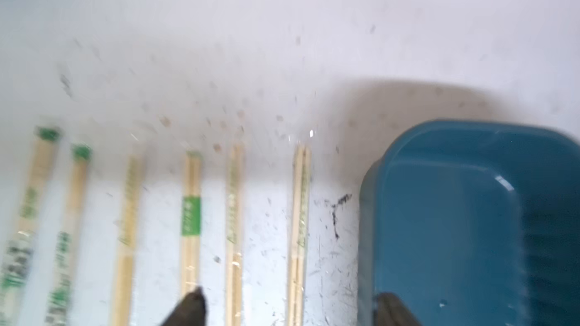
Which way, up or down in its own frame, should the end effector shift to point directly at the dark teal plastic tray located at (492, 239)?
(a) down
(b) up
a

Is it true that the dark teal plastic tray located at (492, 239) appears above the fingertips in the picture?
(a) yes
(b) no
a

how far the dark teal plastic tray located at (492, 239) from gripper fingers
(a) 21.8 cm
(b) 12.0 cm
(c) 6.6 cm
a

